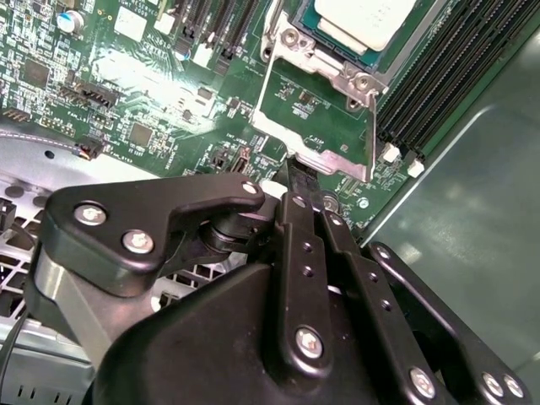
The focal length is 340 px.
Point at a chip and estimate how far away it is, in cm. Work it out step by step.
Location: (36, 73)
Opposite edges: (32, 85), (39, 63)
Span in the image = sqrt((39 - 32)^2 + (85 - 63)^2) = 23 px
Actual span: about 1.2 cm
Depth = focal length * actual span / span in the image = 340 * 1.2 / 23 = 17.7 cm
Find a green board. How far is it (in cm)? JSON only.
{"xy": [180, 114], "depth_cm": 18.9}
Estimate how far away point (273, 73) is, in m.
0.18
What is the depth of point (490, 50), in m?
0.18
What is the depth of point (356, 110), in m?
0.19
